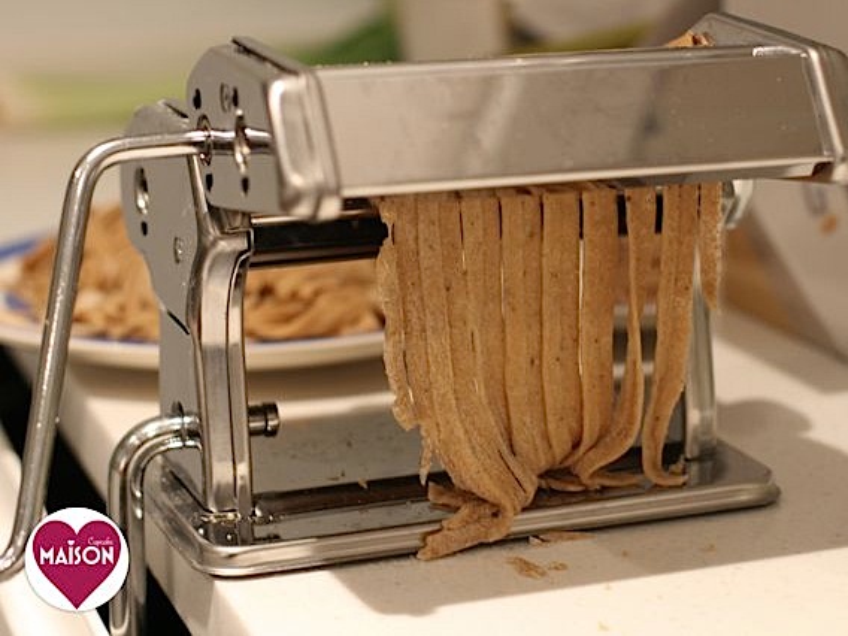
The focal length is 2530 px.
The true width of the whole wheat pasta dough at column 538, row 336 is 10.0 centimetres.
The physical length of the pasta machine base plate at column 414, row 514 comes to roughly 18.7 centimetres.
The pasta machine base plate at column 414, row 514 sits 76.7 centimetres from the camera.
